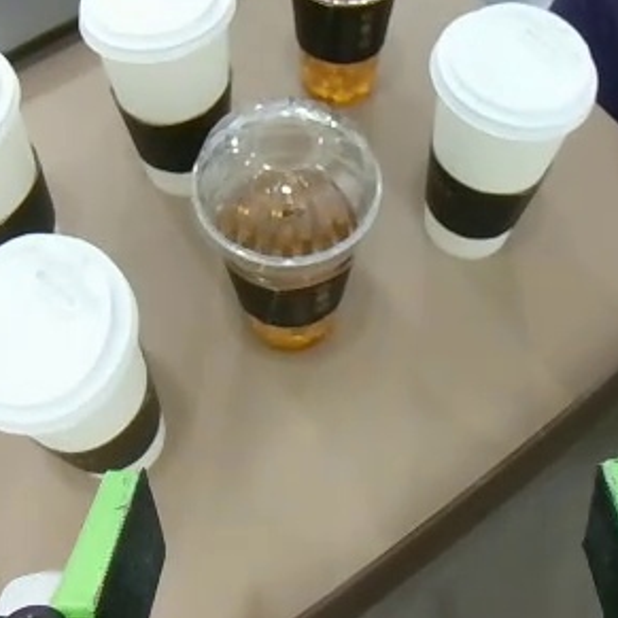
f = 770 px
> To make the white cup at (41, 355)'s bounding box enclose the lid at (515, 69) as well, do you extend it on the left or right side? Answer in JSON.
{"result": "right"}
> To check whether a tray fits between them, you run a ruler from the white cup toward the lid. Which way in the picture does it point, left or right? Answer in JSON.
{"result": "right"}
